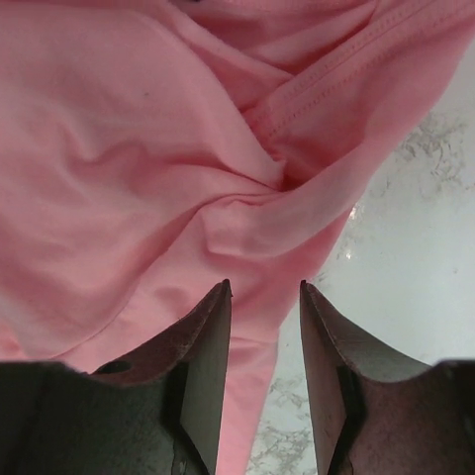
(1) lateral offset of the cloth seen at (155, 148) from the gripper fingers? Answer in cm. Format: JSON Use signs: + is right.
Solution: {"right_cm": -4.1}
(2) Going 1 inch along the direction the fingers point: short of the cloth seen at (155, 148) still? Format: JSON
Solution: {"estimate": true}
